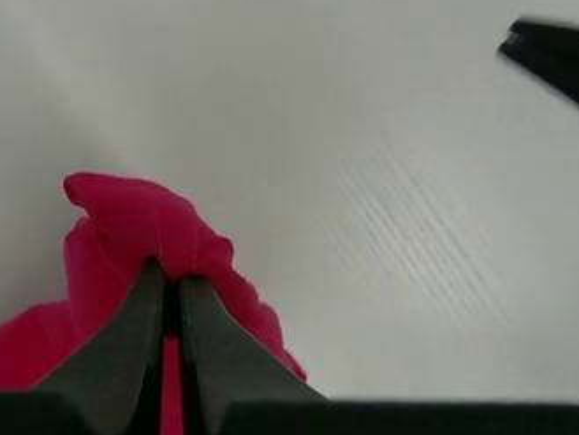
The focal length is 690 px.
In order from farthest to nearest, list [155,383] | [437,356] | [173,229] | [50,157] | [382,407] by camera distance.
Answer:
[437,356]
[50,157]
[173,229]
[155,383]
[382,407]

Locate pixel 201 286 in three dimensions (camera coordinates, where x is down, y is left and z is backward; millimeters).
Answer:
(12, 16, -125)

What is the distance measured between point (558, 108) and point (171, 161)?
0.819 ft

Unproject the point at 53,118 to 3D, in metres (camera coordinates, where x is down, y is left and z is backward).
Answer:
(-0.060, 0.144, -0.406)

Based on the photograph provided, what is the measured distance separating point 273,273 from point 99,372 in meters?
0.340

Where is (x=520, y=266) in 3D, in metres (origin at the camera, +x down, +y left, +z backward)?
(0.030, -0.140, -0.453)

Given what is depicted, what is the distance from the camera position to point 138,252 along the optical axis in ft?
0.497

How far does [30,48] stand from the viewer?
1.334ft

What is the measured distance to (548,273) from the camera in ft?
1.496

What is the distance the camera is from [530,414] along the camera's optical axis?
3.6 cm

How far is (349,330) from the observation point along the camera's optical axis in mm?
429

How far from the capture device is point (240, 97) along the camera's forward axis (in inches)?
16.86

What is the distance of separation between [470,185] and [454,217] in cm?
2.3

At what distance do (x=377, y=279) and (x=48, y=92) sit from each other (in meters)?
0.232

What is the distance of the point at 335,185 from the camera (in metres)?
0.435

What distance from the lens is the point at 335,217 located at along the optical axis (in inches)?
17.06

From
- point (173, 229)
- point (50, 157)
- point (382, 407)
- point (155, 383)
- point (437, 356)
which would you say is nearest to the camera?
point (382, 407)

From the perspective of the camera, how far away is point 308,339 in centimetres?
42.4

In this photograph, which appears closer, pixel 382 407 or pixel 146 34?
pixel 382 407

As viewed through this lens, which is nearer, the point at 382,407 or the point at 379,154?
the point at 382,407

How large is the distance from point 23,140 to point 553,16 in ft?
1.142

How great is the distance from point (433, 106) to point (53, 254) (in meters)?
0.253

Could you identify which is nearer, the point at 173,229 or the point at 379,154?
the point at 173,229
